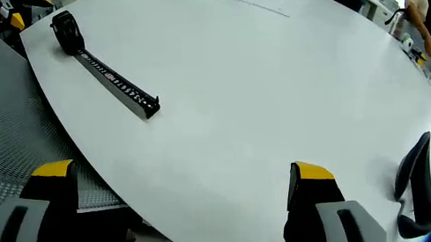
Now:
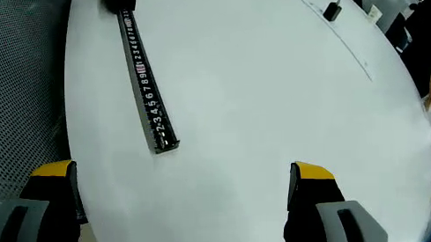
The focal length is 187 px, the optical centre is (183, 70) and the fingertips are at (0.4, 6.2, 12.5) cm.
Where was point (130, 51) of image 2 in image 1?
[97, 71]
